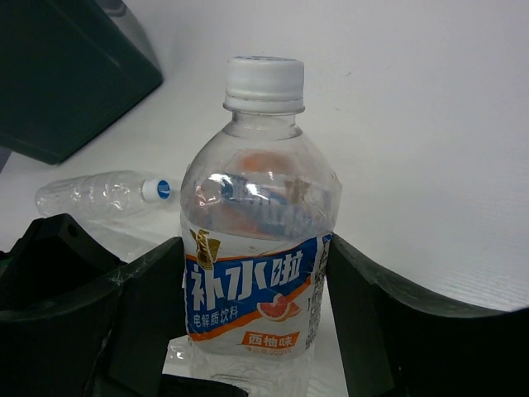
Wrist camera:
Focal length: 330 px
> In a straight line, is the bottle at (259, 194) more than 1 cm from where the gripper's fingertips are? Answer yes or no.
yes
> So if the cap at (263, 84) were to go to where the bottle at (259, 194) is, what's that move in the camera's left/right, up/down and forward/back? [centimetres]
0.1 cm left, then 4.1 cm down, then 0.3 cm forward
